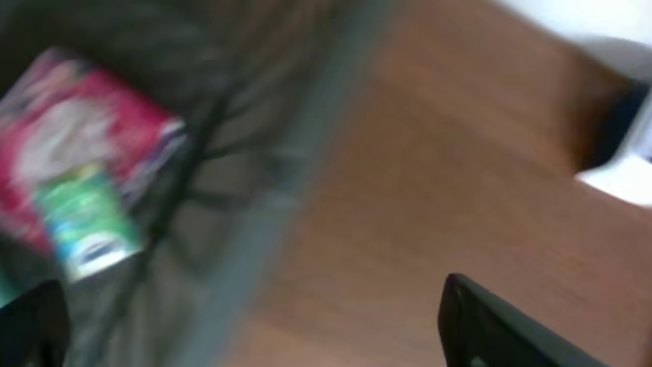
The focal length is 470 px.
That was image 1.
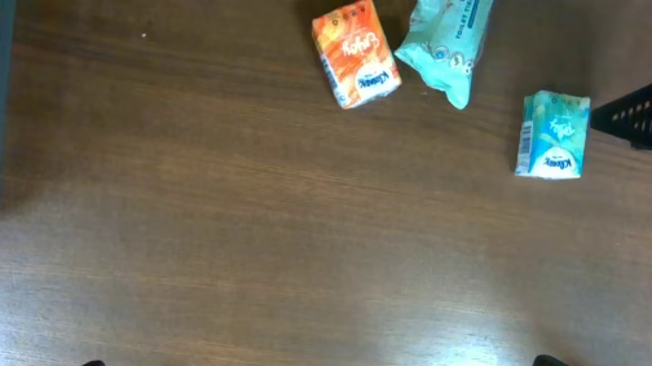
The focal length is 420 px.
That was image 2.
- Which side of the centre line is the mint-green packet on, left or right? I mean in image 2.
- Right.
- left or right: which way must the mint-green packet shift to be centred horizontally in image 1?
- Right.
